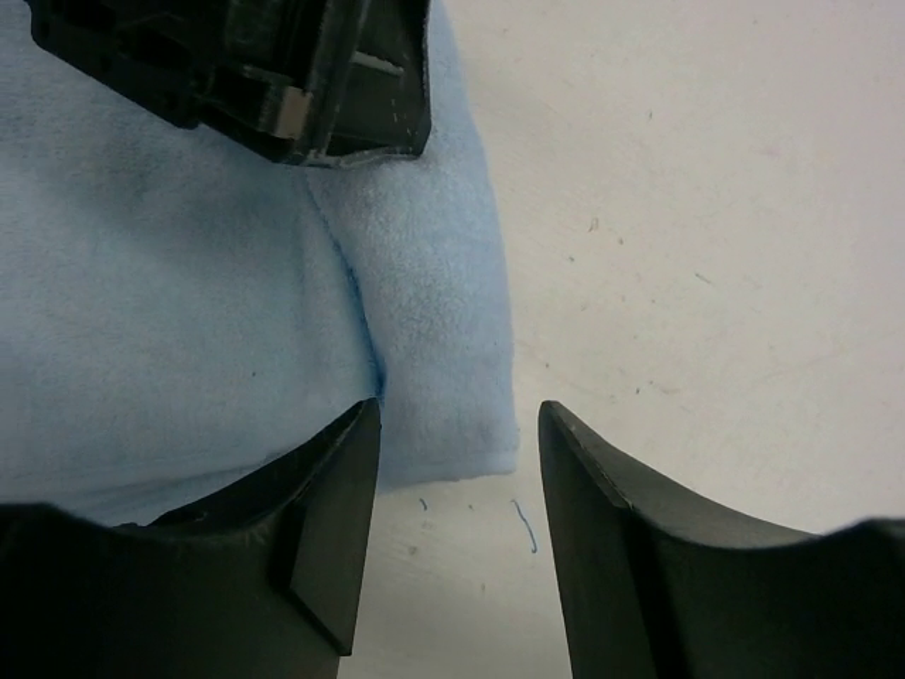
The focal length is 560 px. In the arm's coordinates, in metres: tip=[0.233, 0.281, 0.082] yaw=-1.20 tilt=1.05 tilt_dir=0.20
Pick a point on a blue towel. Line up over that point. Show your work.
Blue towel: at (208, 297)
Going straight down, the gripper lands at: (431, 418)
Error right in the image ≈ -0.074 m
Error up in the image ≈ 0.042 m
Image right, in the arm's axes = (cos(yaw), sin(yaw)) = (cos(-1.20), sin(-1.20)) = (0.362, -0.932)
Image up, in the arm's axes = (-sin(yaw), cos(yaw)) = (0.932, 0.362)
Move = error right × image right + error up × image up = -0.074 × (0.362, -0.932) + 0.042 × (0.932, 0.362) = (0.012, 0.084) m
New position = tip + move = (0.233, 0.281) + (0.012, 0.084) = (0.245, 0.365) m
Distance to move = √(0.012² + 0.084²) = 0.085 m
Lined up already (within 0.02 m)? 0.085 ≥ 0.02, so no
